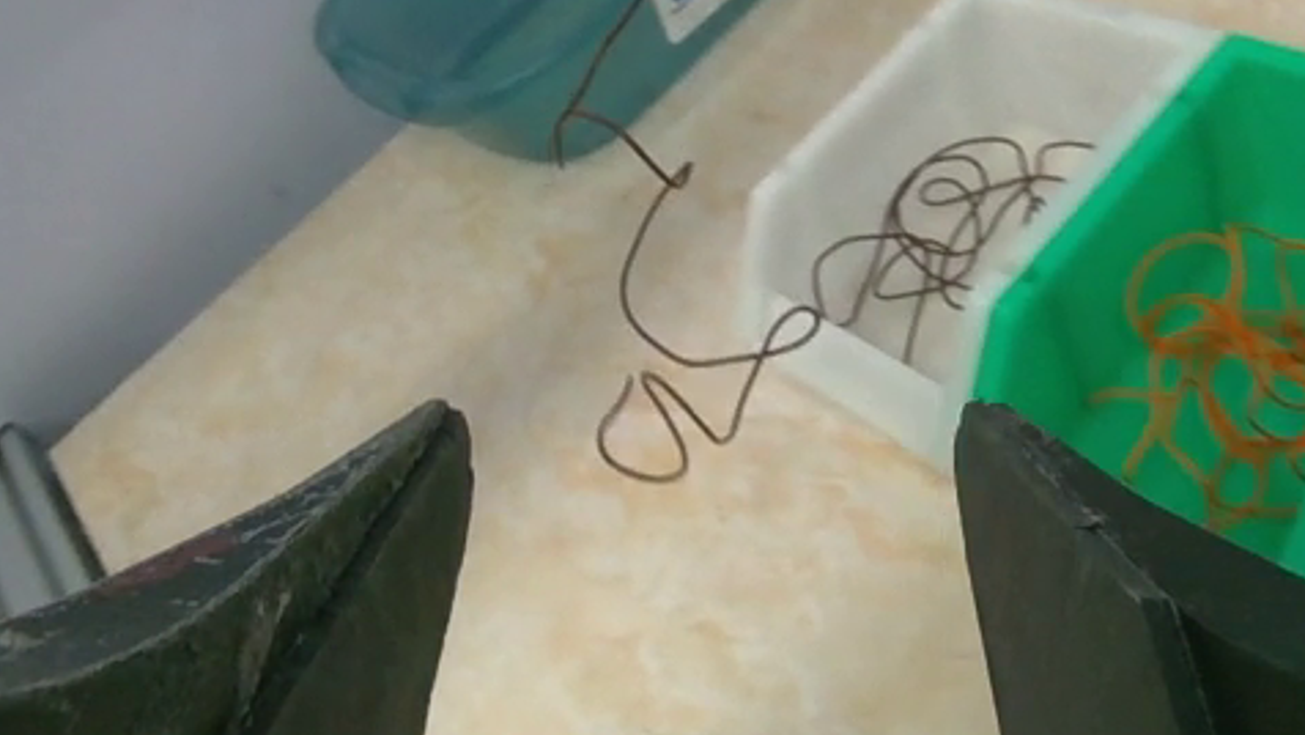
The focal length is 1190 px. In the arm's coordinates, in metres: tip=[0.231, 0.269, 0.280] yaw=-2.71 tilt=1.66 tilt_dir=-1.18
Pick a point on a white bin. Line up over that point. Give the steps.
White bin: at (1026, 64)
Where the gripper would land: below the image
Offset right in the image ≈ 0.052 m
Offset up in the image ≈ 0.331 m
Image right, in the arm's axes = (cos(yaw), sin(yaw)) = (cos(-2.71), sin(-2.71)) = (-0.908, -0.418)
Image up, in the arm's axes = (-sin(yaw), cos(yaw)) = (0.418, -0.908)
Move = offset right · image right + offset up · image up = 0.052 · (-0.908, -0.418) + 0.331 · (0.418, -0.908) = (0.091, -0.322) m
Target = tip + move = (0.231, 0.269) + (0.091, -0.322) = (0.322, -0.053) m
Length of the move = √(0.091² + (-0.322)²) = 0.335 m
Lined up before moving (within 0.02 m)? 0.335 ≥ 0.02, so no
